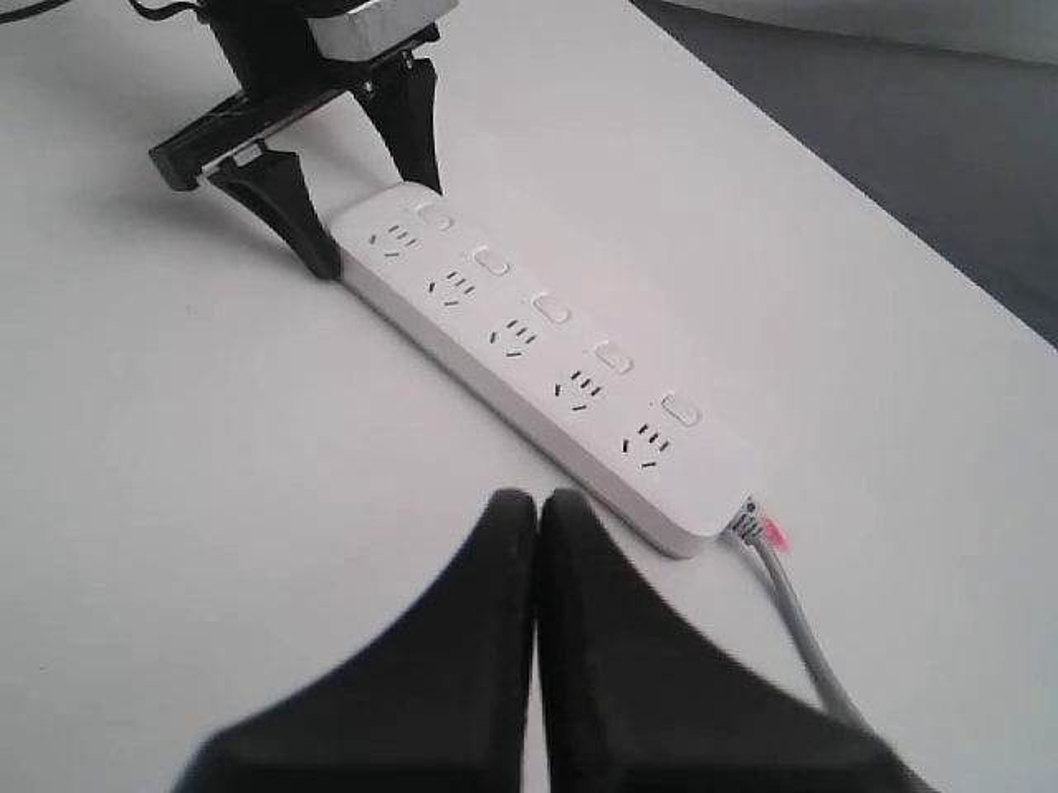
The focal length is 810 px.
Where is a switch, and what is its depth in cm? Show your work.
Pixel: (673, 403)
Edges: (664, 398), (698, 421)
Size in the image = √((698 − 664)² + (421 − 398)²) = 41 px
Physical size ≈ 2.0 cm
Distance from the camera = focal length × physical size / size in the image = 810 × 2.0 / 41 = 39.5 cm
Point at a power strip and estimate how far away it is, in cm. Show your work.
Pixel: (655, 455)
Edges: (357, 205), (735, 523)
Size in the image = √((735 − 357)² + (523 − 205)²) = 494 px
Physical size ≈ 25.0 cm
Distance from the camera = focal length × physical size / size in the image = 810 × 25.0 / 494 = 41.0 cm
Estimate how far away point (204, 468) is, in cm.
35.1
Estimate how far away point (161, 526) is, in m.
0.332
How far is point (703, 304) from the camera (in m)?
0.496
